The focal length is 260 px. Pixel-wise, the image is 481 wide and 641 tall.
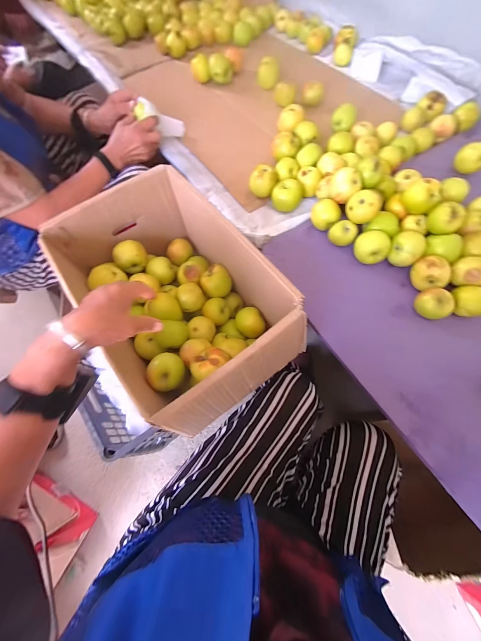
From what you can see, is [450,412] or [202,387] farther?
[450,412]

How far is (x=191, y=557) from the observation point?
0.220 meters

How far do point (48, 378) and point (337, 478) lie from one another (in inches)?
17.03

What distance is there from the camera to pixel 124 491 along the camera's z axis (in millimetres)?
759

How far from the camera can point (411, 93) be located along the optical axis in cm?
72.6

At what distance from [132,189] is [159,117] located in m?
0.278

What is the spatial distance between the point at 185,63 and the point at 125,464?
4.303 ft

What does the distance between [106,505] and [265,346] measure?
29.75 inches

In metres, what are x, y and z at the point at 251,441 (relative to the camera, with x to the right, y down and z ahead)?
(0.017, 0.192, 0.412)

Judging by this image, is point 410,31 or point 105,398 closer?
point 105,398

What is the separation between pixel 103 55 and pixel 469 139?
1158 millimetres

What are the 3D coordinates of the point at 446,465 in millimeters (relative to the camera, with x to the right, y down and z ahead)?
(309, 217, 389)

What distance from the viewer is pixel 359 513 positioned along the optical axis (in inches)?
15.38

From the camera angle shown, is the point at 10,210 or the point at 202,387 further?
the point at 10,210

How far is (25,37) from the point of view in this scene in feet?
4.382

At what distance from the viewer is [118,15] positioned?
90.9 cm

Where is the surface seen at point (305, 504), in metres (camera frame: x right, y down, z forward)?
(0.108, 0.304, 0.429)

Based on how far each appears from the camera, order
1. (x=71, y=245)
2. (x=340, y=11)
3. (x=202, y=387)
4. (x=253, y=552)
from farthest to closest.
(x=340, y=11), (x=71, y=245), (x=202, y=387), (x=253, y=552)

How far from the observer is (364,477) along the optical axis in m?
0.411

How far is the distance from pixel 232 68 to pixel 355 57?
1.250 feet

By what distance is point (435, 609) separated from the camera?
0.644 m

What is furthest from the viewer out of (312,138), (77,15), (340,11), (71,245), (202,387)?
(77,15)

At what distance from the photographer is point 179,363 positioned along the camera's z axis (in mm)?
451
